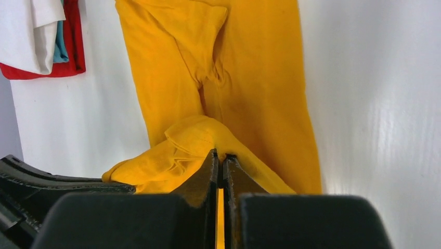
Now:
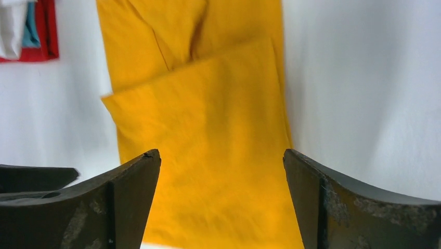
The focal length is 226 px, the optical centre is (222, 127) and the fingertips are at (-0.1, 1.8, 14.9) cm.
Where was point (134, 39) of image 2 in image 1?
[158, 49]
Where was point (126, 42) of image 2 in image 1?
[149, 53]
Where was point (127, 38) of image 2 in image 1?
[150, 49]
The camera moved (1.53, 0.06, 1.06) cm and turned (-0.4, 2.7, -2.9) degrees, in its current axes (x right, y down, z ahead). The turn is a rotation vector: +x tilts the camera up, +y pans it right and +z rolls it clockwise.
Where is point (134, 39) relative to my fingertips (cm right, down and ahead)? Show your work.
Same point in image 1: (158, 49)
Lens distortion: small
Without the rotation = (158, 49) rotated by (0.4, -2.7, 2.9) degrees = (150, 43)
Shift in x = 150 - 134 = 16 px
Pixels from centre = 150 - 222 = -72 px
Depth = (focal length * move right - pixels from centre * move ahead) / shift = (226 * 1.53 - (-72) * 1.06) / 16 = (345.78 - (-76.32)) / 16 = 422.1 / 16 = 26.4 cm
Right of the camera ≈ -10.4 cm
Down from the camera ≈ -10.4 cm
Offset = (right, down, depth) - fingertips = (-10.4, -10.4, 26.4) - (-0.1, 1.8, 14.9) = (-10.3, -12.2, 11.5) cm
Between the fingers? no
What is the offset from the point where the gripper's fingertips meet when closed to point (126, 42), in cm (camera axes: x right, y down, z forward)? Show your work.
Same point in image 1: (149, 53)
Lens distortion: small, but there's too little parallax to triangulate reliably
Depth ≈ 26.5 cm
Right of the camera ≈ -11.5 cm
Down from the camera ≈ -10.0 cm
Offset = (right, down, depth) - fingertips = (-11.5, -10.0, 26.5) - (-0.1, 1.8, 14.9) = (-11.4, -11.8, 11.6) cm
Between the fingers? no
